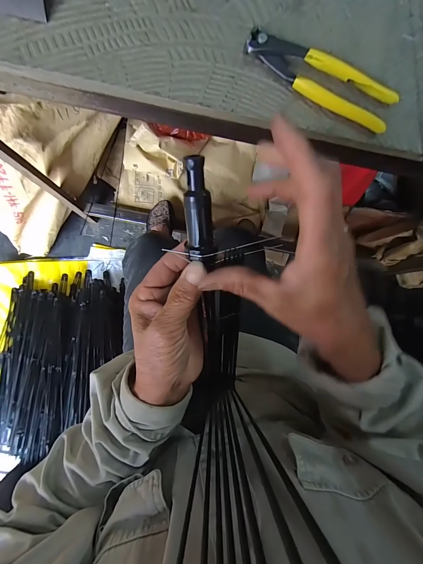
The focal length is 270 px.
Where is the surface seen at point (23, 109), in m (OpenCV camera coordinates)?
(-0.392, -0.360, 0.571)

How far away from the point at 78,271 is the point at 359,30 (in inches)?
38.90

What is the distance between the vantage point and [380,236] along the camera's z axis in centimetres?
99.4

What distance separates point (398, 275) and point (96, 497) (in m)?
1.125

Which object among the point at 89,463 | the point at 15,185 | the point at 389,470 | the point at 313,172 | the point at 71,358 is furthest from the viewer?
the point at 71,358

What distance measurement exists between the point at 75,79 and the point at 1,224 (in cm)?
79.0

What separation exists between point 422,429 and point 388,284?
37.44 inches

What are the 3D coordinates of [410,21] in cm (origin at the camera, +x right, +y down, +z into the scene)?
(22.4, -29.4, 30.8)

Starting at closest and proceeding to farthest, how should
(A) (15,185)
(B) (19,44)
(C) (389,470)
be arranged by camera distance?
1. (C) (389,470)
2. (B) (19,44)
3. (A) (15,185)

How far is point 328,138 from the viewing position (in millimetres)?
292

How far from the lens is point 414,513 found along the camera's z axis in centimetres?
18.1

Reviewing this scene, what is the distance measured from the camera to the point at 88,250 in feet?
3.503

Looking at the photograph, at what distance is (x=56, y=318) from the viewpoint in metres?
0.903

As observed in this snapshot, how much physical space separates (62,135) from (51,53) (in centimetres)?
45.2

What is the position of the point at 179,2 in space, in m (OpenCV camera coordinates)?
(-0.033, -0.290, 0.283)

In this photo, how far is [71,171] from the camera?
31.54 inches

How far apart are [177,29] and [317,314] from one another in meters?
0.318

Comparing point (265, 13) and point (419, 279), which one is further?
point (419, 279)

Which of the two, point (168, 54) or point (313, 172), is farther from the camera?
point (168, 54)

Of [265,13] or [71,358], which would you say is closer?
[265,13]

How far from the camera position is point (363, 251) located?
1028 mm

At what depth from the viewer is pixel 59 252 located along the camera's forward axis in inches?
41.08

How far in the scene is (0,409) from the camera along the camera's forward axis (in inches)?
37.92
